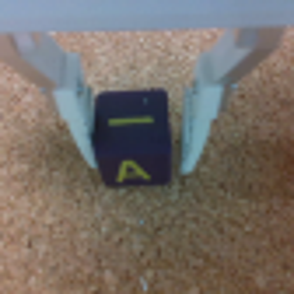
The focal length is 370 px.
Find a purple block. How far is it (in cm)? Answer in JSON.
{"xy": [131, 141], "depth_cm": 16.2}
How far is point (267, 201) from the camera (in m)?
0.184
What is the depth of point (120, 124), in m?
0.166
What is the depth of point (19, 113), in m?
0.216
